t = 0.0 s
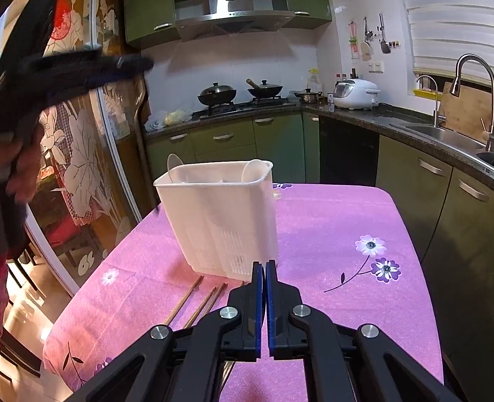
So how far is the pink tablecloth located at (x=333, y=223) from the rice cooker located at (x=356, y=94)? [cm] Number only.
117.0
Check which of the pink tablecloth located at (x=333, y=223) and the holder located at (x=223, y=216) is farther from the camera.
pink tablecloth
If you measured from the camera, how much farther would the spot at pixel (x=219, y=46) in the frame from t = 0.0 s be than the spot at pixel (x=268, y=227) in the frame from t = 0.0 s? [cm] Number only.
144.3
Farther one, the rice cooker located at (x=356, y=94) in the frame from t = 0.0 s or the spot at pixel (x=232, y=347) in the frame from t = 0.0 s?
rice cooker located at (x=356, y=94) in the frame from t = 0.0 s
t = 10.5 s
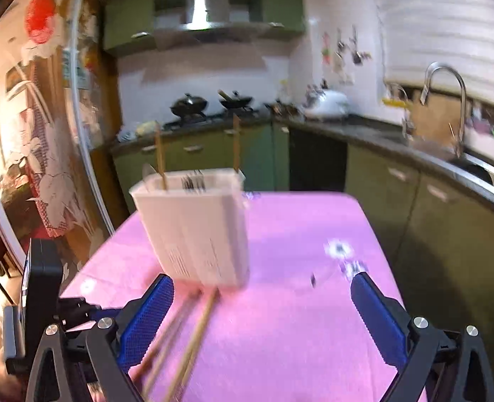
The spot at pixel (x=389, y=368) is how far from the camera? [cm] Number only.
14.8
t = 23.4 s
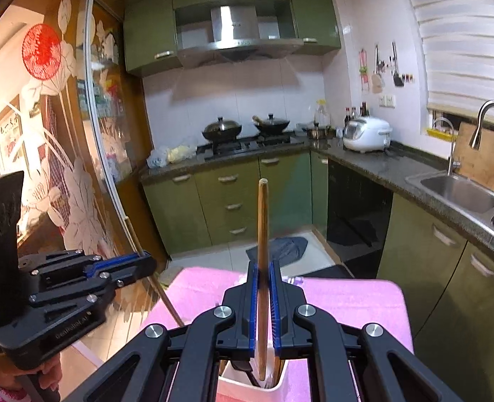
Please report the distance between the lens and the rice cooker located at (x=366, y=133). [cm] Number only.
112.3
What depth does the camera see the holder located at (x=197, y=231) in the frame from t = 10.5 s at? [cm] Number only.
26.1
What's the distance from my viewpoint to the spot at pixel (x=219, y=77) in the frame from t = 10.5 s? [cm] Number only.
188.7
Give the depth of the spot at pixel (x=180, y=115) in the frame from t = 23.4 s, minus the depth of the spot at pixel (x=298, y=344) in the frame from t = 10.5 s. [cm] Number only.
163.0
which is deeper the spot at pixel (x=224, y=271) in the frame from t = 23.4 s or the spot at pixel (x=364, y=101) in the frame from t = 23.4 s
spot at pixel (x=364, y=101) in the frame from t = 23.4 s
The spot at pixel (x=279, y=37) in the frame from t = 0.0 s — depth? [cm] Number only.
172.8
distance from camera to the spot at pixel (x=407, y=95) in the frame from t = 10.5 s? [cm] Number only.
102.0
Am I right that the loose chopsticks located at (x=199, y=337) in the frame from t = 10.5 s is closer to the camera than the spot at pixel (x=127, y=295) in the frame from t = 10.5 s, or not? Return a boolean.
true
